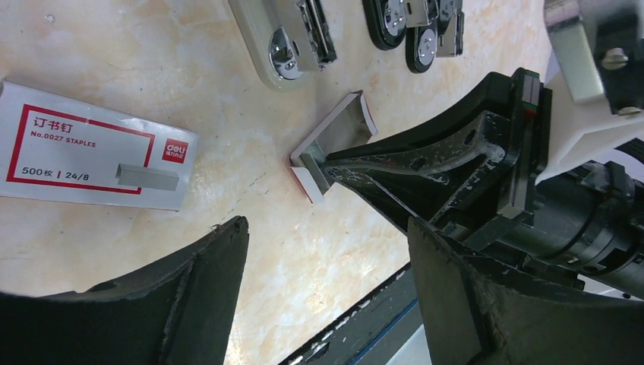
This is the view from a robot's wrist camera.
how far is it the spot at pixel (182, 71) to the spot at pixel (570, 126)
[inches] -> 6.4 in
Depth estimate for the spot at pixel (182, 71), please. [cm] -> 15.1 cm
